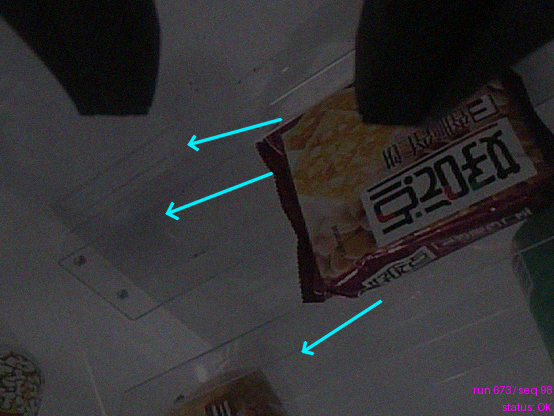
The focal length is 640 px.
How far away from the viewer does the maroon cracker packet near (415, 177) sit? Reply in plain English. Depth: 32.5 cm.
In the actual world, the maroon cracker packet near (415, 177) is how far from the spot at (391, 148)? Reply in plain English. Looks like 2.4 cm.
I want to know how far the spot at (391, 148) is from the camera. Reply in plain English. About 34.1 cm from the camera.
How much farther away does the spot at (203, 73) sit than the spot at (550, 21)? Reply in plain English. I'd say 31.4 cm.
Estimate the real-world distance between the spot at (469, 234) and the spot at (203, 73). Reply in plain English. I'd say 18.5 cm.
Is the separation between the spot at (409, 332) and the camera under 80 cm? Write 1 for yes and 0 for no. 1
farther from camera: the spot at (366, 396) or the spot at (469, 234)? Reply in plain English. The spot at (366, 396) is the more distant one.
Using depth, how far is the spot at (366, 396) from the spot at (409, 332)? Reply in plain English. Roughly 9.6 cm.
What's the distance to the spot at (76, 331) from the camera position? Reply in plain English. It's about 54.0 cm away.
